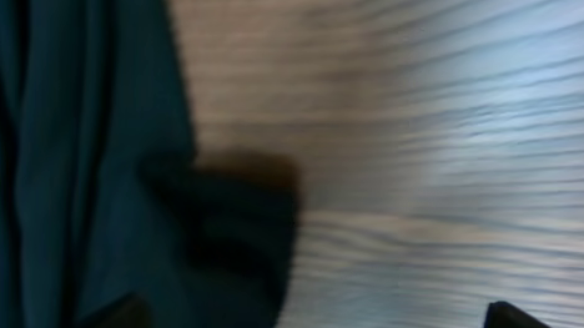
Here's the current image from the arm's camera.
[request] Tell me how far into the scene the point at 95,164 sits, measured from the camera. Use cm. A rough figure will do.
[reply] 20 centimetres.
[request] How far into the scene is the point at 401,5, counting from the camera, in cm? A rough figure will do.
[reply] 16 centimetres.
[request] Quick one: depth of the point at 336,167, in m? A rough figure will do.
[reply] 0.18 metres.
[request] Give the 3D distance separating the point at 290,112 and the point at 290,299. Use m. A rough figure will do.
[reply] 0.09 metres.
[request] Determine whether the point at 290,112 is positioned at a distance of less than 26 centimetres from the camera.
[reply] Yes.
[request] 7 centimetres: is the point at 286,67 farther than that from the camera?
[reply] Yes.
